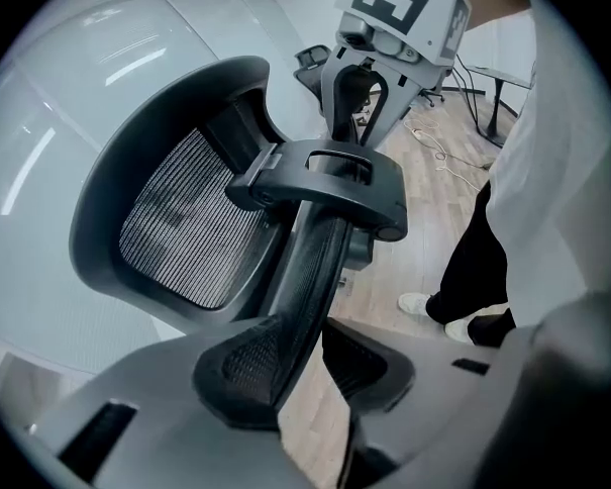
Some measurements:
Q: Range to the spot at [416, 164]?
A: Approx. 107.1 centimeters
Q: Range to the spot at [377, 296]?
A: Approx. 79.2 centimeters
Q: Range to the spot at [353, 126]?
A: Approx. 15.9 centimeters
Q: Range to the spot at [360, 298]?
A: Approx. 82.7 centimeters
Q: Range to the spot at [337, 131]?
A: Approx. 16.1 centimeters
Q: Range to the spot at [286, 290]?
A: Approx. 10.4 centimeters
